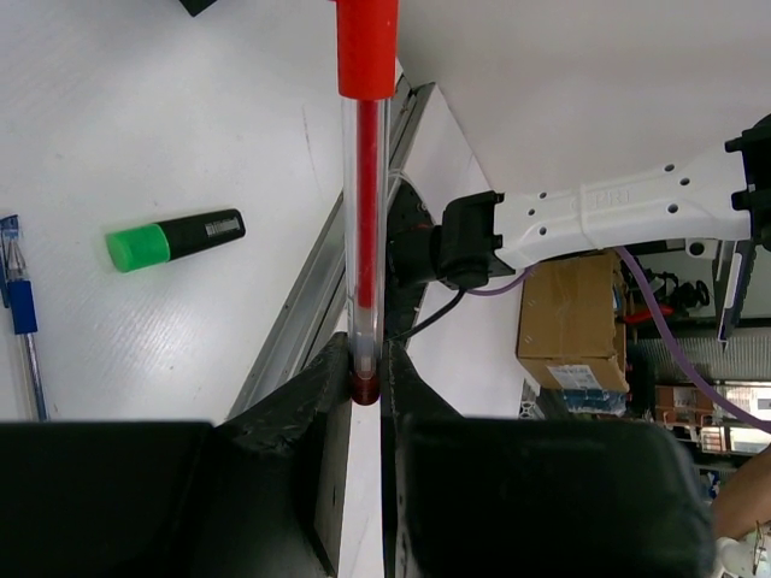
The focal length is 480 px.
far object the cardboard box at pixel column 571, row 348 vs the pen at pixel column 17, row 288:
the cardboard box
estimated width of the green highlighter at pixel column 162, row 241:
2.6 centimetres
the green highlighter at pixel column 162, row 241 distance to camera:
31.5 centimetres
